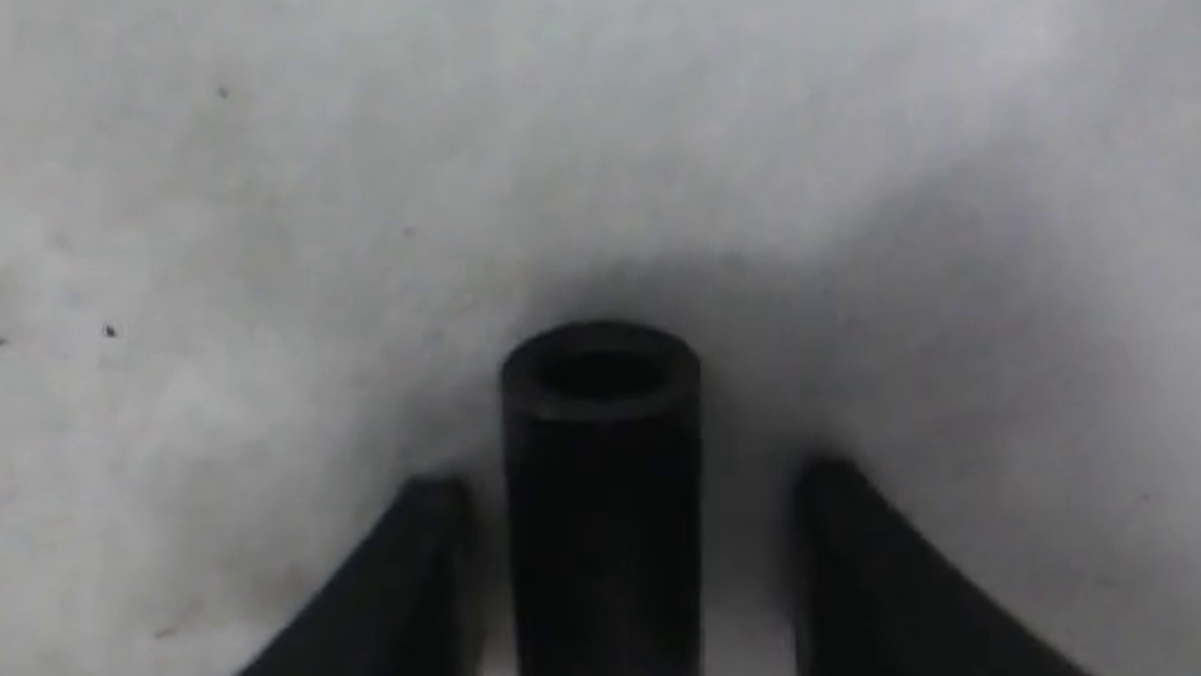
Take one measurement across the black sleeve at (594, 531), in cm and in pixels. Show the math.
True size ≈ 1.7 cm
Opposite edges: (509, 531), (701, 531)
Size in the image = 701 − 509 = 192 px
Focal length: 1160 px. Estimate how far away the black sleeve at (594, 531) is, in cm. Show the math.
Distance = focal length × true size ÷ size in the image = 1160 × 1.7 ÷ 192 = 10.3 cm
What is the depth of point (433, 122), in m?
0.10
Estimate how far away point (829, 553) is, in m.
0.10
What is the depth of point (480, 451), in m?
0.11
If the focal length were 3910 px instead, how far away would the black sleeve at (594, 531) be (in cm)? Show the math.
Distance = focal length × true size ÷ size in the image = 3910 × 1.7 ÷ 192 = 34.6 cm
